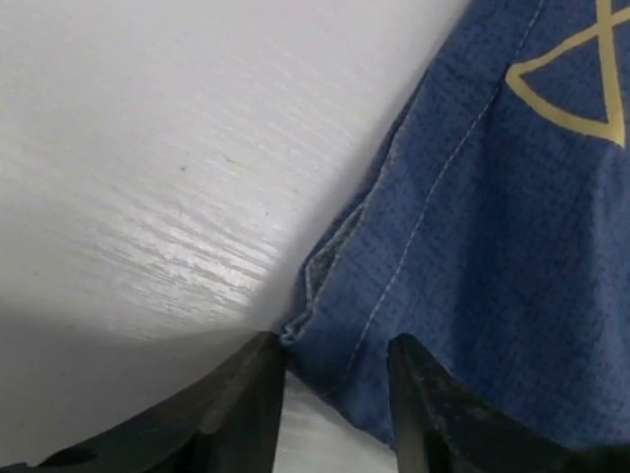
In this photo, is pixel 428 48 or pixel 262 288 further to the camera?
pixel 428 48

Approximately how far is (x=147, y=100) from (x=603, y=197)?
0.347ft

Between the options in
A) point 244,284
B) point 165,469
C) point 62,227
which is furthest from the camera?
point 244,284

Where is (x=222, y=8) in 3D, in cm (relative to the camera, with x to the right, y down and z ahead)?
(-2.0, -4.9, 13.6)

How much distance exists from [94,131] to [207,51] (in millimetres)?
30

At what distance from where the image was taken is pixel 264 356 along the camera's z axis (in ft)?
0.423

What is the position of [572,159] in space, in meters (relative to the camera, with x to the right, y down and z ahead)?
(0.062, -0.018, 0.142)

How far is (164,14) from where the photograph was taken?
0.130m

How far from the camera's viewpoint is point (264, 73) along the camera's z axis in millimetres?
142

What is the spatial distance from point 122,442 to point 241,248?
6.3 centimetres

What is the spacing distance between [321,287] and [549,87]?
0.246 ft

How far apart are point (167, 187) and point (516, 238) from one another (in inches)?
3.39

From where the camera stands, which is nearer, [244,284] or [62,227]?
[62,227]

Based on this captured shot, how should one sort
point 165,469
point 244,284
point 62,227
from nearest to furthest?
point 165,469 → point 62,227 → point 244,284

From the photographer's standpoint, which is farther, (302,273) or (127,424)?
(302,273)

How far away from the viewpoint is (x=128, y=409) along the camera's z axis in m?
0.127

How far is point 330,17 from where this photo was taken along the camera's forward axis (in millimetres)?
150

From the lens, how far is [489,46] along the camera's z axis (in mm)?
157

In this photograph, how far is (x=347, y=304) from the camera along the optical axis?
147 mm

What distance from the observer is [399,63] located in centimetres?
16.1

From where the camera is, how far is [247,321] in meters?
0.141

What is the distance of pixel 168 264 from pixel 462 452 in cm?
7.9

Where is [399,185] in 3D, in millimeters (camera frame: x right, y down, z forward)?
(22, -13, 153)
